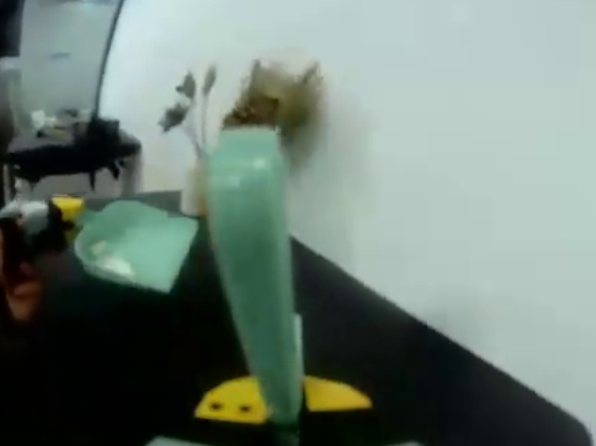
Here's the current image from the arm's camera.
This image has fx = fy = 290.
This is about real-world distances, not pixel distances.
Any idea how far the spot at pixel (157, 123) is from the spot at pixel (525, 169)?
About 1.219 m

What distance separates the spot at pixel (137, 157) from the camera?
About 1.211 m

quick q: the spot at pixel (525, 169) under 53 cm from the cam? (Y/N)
Y

